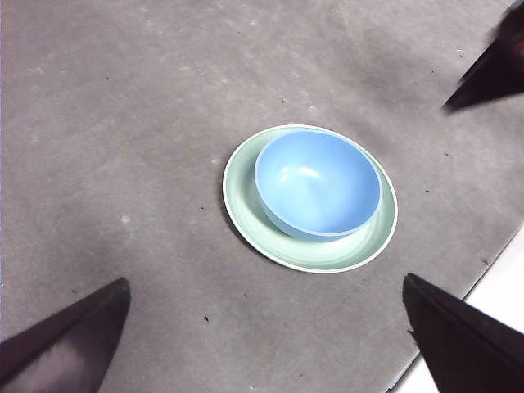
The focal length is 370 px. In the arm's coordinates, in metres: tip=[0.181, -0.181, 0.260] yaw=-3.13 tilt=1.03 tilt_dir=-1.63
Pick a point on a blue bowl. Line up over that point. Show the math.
Blue bowl: pixel (318, 184)
Where the gripper would land: below the picture
Error right in the picture: about 0.087 m
Error up in the picture: about 0.240 m
Picture right, in the arm's axes = (cos(yaw), sin(yaw)) = (cos(-3.13), sin(-3.13)) = (-1.000, -0.012)
Picture up, in the arm's axes = (-sin(yaw), cos(yaw)) = (0.012, -1.000)
Move = error right * picture right + error up * picture up = 0.087 * (-1.000, -0.012) + 0.240 * (0.012, -1.000) = (-0.084, -0.241) m
Goal = tip + move = (0.181, -0.181) + (-0.084, -0.241) = (0.097, -0.422) m
Distance to move = sqrt((-0.084)^2 + (-0.241)^2) = 0.255 m
Lined up before moving (within 0.02 m)? 0.255 >= 0.02, so no
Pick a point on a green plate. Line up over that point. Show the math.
Green plate: pixel (244, 201)
Where the gripper would land: below the picture
Error right in the picture: about -0.004 m
Error up in the picture: about 0.203 m
Picture right, in the arm's axes = (cos(yaw), sin(yaw)) = (cos(-3.13), sin(-3.13)) = (-1.000, -0.012)
Picture up, in the arm's axes = (-sin(yaw), cos(yaw)) = (0.012, -1.000)
Move = error right * picture right + error up * picture up = -0.004 * (-1.000, -0.012) + 0.203 * (0.012, -1.000) = (0.006, -0.203) m
Goal = tip + move = (0.181, -0.181) + (0.006, -0.203) = (0.187, -0.384) m
Distance to move = sqrt(0.006^2 + (-0.203)^2) = 0.203 m
Lined up before moving (within 0.02 m)? 0.203 >= 0.02, so no
